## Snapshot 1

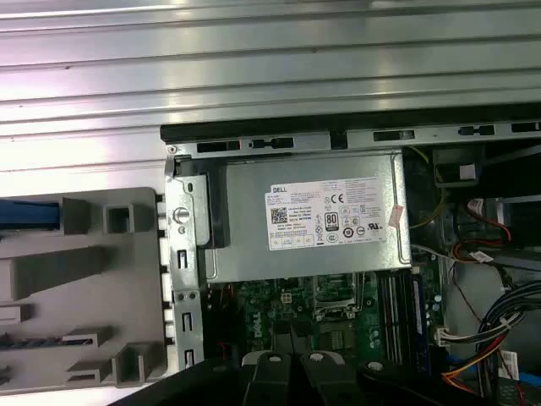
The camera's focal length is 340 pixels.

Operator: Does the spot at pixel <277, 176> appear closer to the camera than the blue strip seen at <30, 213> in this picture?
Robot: Yes
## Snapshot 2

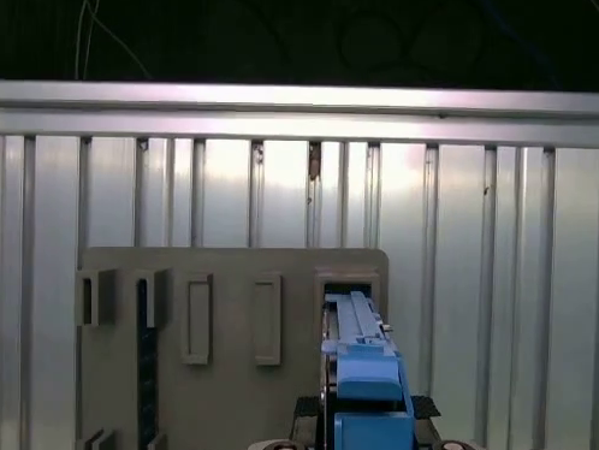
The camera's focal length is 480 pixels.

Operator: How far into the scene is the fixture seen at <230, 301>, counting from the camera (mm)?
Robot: 321 millimetres
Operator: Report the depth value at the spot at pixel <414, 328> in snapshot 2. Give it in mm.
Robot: 321 millimetres
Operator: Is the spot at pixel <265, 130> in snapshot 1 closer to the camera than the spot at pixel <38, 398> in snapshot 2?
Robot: Yes
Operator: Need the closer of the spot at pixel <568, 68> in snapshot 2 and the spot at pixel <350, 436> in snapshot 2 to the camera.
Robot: The spot at pixel <350, 436> in snapshot 2
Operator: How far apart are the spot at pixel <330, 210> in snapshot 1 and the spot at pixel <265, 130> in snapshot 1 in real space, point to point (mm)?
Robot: 66 millimetres
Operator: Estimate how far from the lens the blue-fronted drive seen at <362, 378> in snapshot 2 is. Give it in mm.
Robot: 127 millimetres
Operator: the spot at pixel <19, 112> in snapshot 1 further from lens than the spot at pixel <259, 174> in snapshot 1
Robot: Yes
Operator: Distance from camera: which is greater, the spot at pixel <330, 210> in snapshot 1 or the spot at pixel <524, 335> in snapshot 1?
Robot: The spot at pixel <524, 335> in snapshot 1
